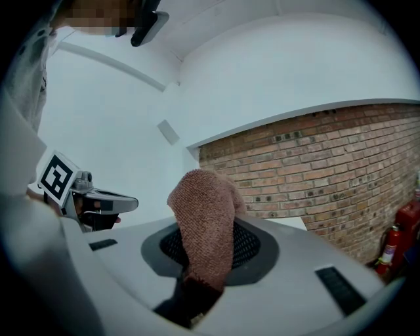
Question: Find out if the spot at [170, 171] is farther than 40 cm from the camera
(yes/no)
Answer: yes

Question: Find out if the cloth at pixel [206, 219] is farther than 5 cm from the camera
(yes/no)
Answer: yes

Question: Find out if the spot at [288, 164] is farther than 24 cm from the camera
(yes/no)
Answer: yes

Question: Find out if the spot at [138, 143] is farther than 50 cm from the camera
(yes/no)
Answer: yes

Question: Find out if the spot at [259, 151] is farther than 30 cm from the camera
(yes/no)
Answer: yes

